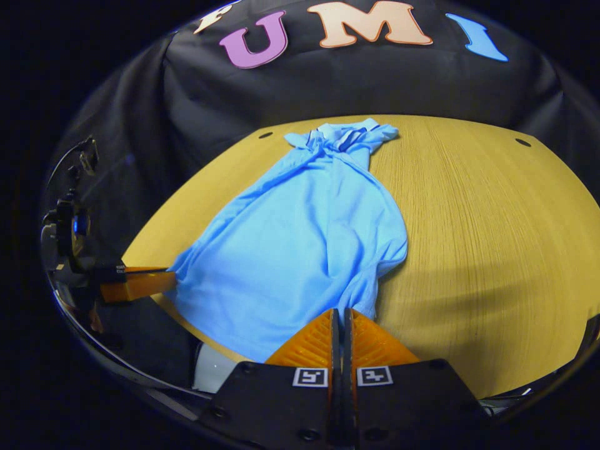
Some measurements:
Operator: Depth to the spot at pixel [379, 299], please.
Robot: 5.9 inches.
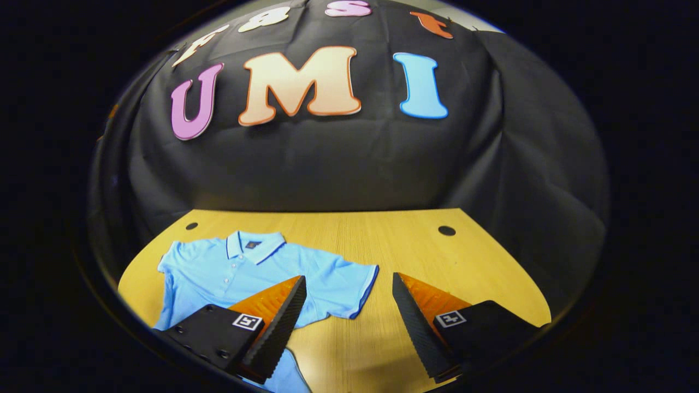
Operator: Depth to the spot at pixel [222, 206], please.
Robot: 20.5 inches.
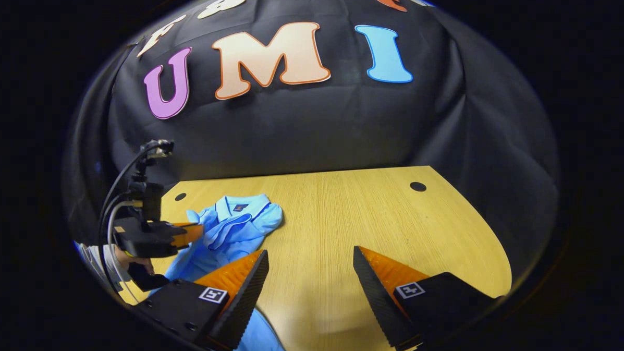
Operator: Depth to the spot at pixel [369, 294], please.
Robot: 3.3 inches.
